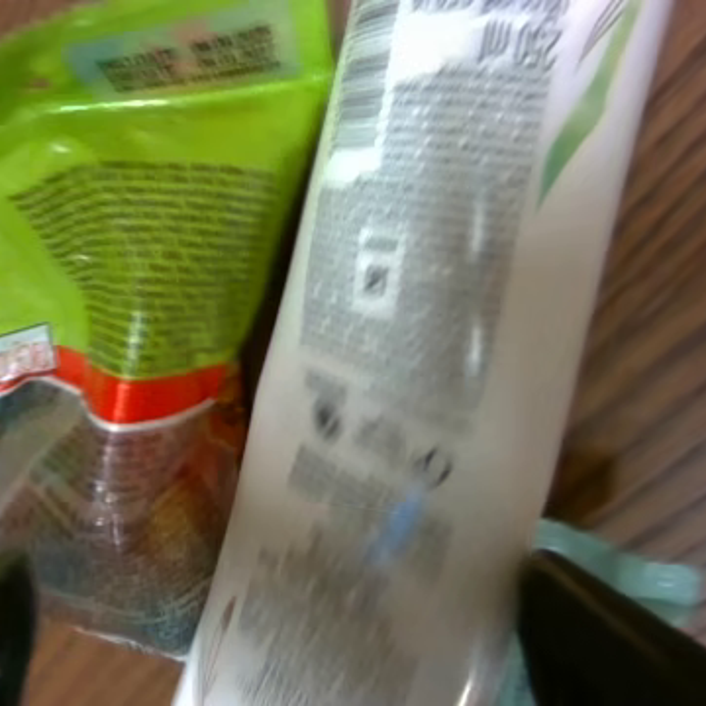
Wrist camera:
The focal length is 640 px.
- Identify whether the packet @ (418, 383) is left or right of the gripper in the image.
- right
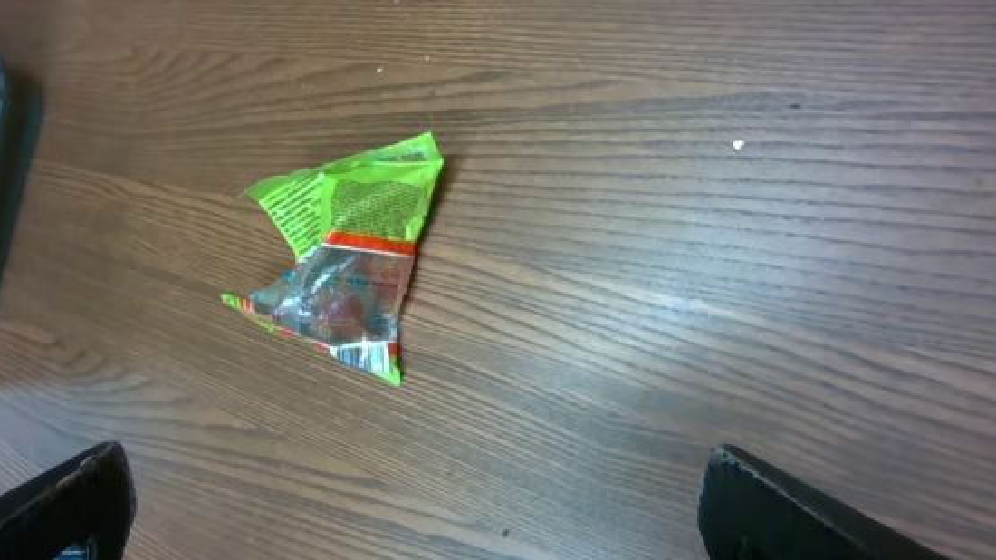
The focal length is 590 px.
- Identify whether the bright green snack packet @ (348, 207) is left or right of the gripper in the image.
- left
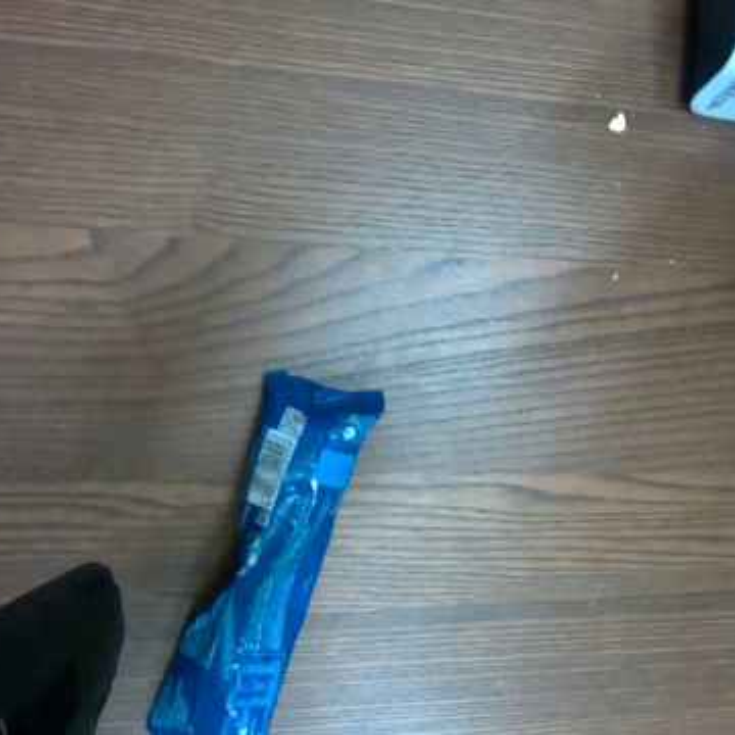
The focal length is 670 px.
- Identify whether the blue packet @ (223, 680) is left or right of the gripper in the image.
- left
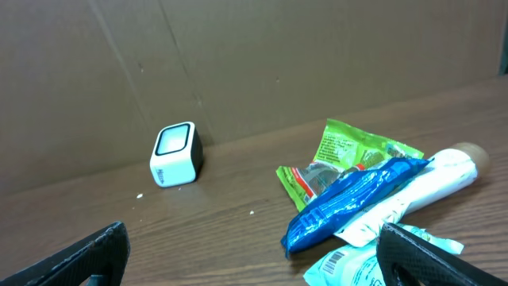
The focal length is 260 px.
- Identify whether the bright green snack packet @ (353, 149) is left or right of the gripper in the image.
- right
